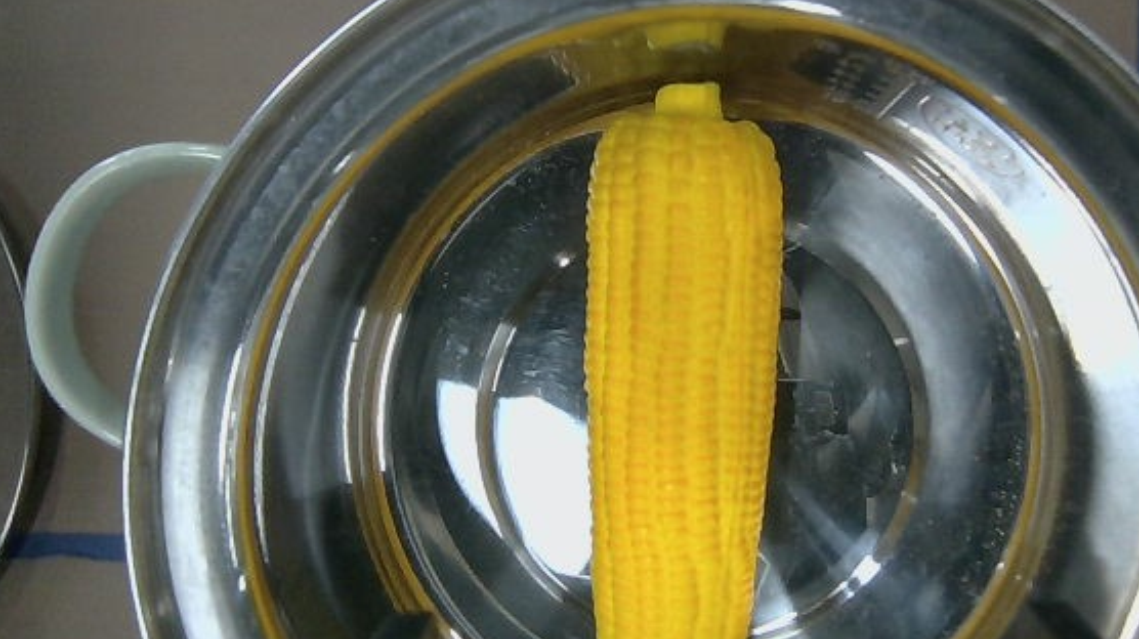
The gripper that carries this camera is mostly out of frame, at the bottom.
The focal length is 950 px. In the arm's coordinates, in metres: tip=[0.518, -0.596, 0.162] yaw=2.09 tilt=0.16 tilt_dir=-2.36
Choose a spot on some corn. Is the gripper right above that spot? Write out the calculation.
Corn: at (685, 197)
Going straight down, the gripper lands at: (716, 539)
Error right in the image ≈ -0.005 m
Error up in the image ≈ 0.082 m
Image right, in the arm's axes = (cos(yaw), sin(yaw)) = (cos(2.09), sin(2.09)) = (-0.496, 0.868)
Image up, in the arm's axes = (-sin(yaw), cos(yaw)) = (-0.868, -0.496)
Move = error right × image right + error up × image up = -0.005 × (-0.496, 0.868) + 0.082 × (-0.868, -0.496) = (-0.069, -0.045) m
Target = tip + move = (0.518, -0.596) + (-0.069, -0.045) = (0.449, -0.641) m
Length of the move = √((-0.069)² + (-0.045)²) = 0.082 m
Lined up (within 0.02 m)? 0.082 ≥ 0.02, so no
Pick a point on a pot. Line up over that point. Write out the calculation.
Pot: at (1041, 396)
Going straight down, the gripper lands at: (716, 539)
Error right in the image ≈ 0.083 m
Error up in the image ≈ 0.033 m
Image right, in the arm's axes = (cos(yaw), sin(yaw)) = (cos(2.09), sin(2.09)) = (-0.496, 0.868)
Image up, in the arm's axes = (-sin(yaw), cos(yaw)) = (-0.868, -0.496)
Move = error right × image right + error up × image up = 0.083 × (-0.496, 0.868) + 0.033 × (-0.868, -0.496) = (-0.070, 0.056) m
Target = tip + move = (0.518, -0.596) + (-0.070, 0.056) = (0.448, -0.540) m
Length of the move = √((-0.070)² + 0.056²) = 0.090 m
Lined up to begin with (within 0.02 m)? 0.090 ≥ 0.02, so no
